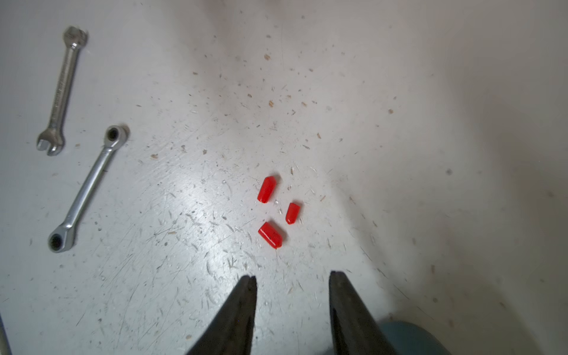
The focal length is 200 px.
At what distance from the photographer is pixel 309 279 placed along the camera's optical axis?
0.604 feet

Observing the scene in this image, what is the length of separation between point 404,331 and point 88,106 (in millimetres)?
370

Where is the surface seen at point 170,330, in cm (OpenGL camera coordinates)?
(-11.2, -14.1, -19.3)

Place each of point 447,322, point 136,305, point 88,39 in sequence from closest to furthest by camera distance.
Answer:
1. point 447,322
2. point 136,305
3. point 88,39

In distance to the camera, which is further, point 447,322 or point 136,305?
point 136,305

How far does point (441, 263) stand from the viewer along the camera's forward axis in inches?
6.91

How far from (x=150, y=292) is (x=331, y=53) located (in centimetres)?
28.3

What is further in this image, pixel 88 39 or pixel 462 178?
pixel 88 39

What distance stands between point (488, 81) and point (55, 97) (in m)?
0.435

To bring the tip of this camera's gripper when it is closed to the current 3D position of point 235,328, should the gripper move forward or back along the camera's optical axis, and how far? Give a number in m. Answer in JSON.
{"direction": "back", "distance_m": 0.021}

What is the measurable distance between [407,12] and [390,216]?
0.182 metres

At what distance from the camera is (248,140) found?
0.197m

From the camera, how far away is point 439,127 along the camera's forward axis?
18.2cm

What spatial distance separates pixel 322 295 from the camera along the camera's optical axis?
0.182 metres

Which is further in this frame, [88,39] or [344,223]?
[88,39]

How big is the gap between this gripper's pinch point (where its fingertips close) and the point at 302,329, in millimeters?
120

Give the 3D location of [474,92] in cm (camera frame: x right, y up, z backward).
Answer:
(17.3, 7.1, -18.2)

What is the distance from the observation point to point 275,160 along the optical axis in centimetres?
19.3

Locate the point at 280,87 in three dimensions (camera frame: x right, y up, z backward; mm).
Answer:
(-5, 81, -197)

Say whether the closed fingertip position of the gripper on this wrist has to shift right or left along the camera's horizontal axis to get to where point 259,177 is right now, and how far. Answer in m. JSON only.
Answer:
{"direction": "left", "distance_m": 0.027}

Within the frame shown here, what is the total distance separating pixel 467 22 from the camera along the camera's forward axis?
18.6 centimetres

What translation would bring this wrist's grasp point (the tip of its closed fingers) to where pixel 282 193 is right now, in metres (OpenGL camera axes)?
(-0.004, 0.034, -0.096)

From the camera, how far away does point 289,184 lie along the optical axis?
0.626 ft

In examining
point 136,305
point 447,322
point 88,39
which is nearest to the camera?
point 447,322

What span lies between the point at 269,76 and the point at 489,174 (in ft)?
0.715

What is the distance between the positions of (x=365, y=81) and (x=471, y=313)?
0.213 m

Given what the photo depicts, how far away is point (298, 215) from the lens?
188mm
